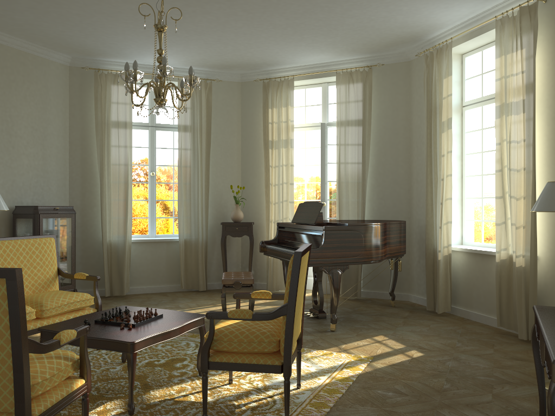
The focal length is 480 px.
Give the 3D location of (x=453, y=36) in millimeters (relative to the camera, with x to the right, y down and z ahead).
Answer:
(2225, -2170, 6080)

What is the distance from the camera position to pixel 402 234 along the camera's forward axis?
242 inches

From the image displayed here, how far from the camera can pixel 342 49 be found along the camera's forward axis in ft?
22.3

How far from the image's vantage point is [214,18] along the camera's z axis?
570 centimetres

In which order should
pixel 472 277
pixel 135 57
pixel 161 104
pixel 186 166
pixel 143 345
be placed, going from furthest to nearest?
1. pixel 186 166
2. pixel 135 57
3. pixel 472 277
4. pixel 161 104
5. pixel 143 345

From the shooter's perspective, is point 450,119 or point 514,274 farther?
point 450,119

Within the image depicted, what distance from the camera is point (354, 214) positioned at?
7.19 meters

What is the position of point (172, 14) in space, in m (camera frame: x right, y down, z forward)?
(-1.22, -2.25, 5.57)

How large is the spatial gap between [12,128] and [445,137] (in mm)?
5619

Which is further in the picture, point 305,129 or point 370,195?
point 305,129

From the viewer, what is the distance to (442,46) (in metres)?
6.06

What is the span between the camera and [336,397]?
3402 mm

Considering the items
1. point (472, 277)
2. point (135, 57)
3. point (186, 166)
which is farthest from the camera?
point (186, 166)

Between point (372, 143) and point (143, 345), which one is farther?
point (372, 143)

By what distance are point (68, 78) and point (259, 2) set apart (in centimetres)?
355

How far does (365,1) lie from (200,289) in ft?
15.9

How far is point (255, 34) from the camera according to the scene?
6217mm

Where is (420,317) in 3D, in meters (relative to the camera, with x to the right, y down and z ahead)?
(1.78, 1.35, 5.96)

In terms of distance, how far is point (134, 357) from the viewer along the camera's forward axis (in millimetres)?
3111

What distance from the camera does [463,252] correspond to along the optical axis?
596 cm

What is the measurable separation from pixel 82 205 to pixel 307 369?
15.8ft

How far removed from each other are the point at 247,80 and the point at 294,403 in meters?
5.96

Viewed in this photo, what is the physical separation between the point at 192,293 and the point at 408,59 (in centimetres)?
482
